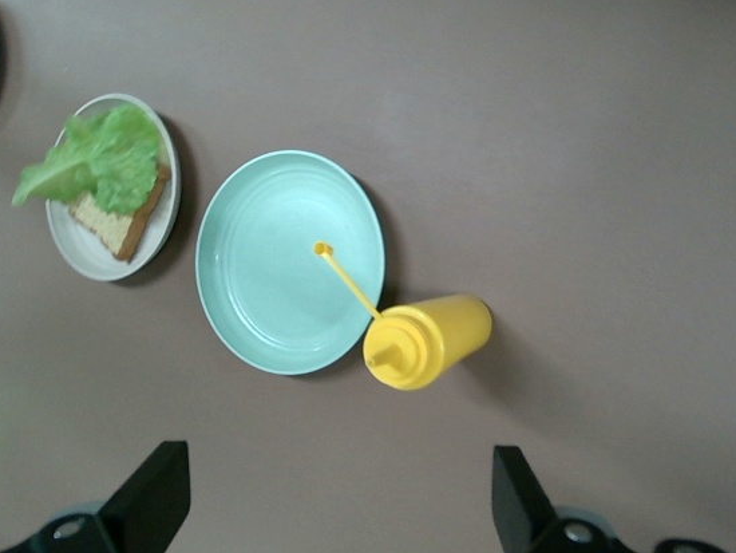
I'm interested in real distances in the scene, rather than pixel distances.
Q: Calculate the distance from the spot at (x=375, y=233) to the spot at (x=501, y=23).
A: Roughly 19.4 cm in a straight line.
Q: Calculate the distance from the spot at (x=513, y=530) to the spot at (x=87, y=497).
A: Roughly 63.6 cm in a straight line.
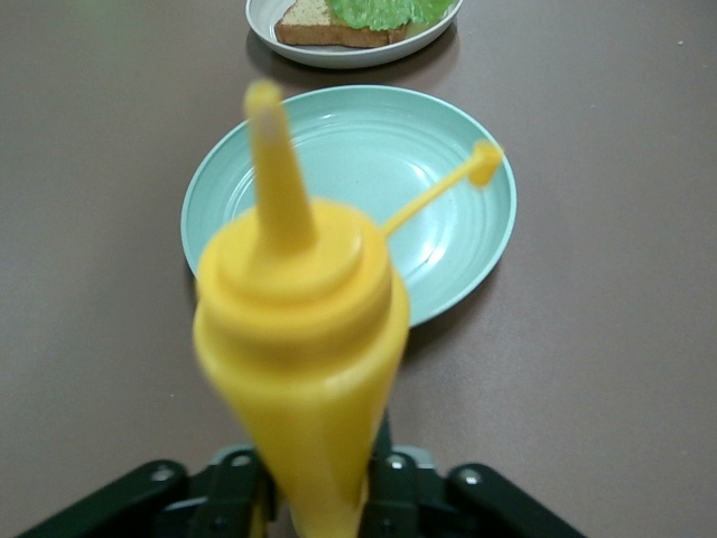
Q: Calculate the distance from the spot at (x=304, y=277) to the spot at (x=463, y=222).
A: Roughly 19.2 cm in a straight line.
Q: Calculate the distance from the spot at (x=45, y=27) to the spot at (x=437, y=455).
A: Roughly 56.3 cm in a straight line.
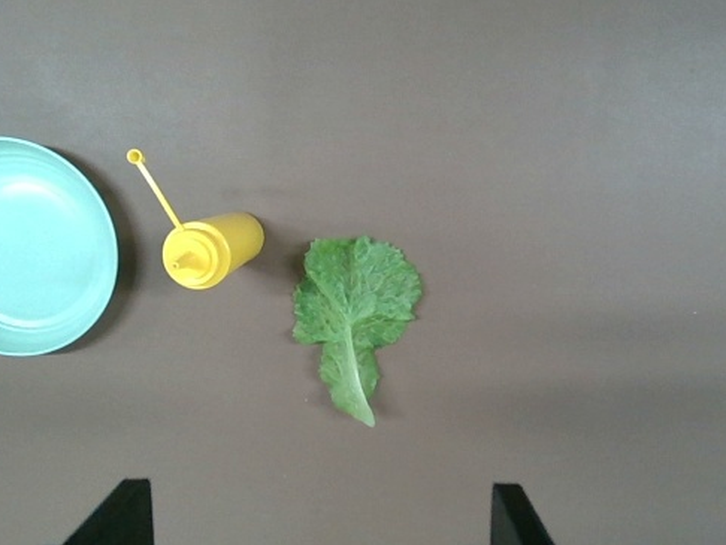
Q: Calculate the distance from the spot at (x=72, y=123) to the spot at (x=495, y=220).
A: Roughly 39.5 cm in a straight line.
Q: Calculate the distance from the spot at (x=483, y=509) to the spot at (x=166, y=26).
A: Roughly 54.6 cm in a straight line.
